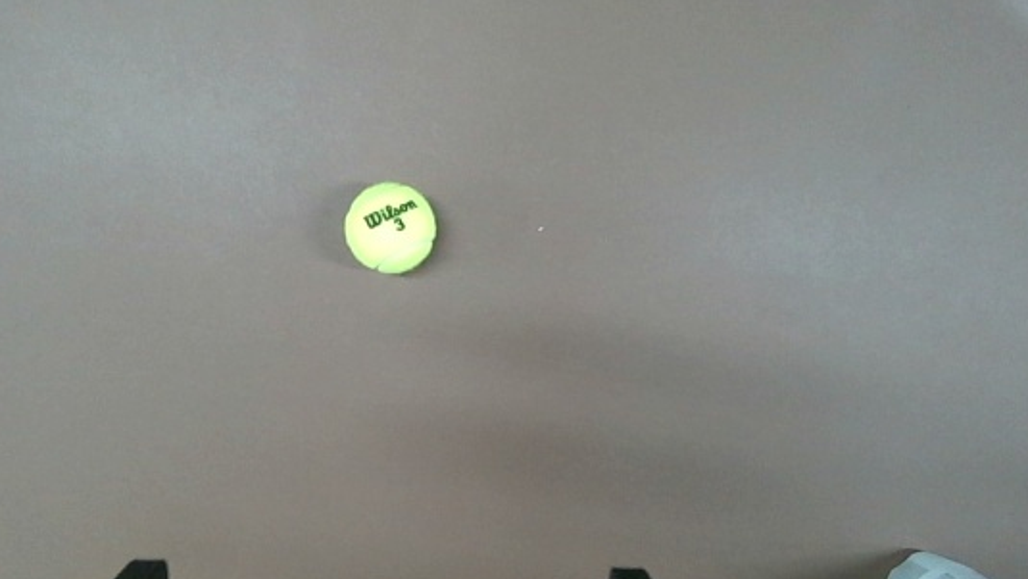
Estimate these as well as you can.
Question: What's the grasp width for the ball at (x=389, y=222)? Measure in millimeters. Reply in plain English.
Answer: It measures about 67mm.

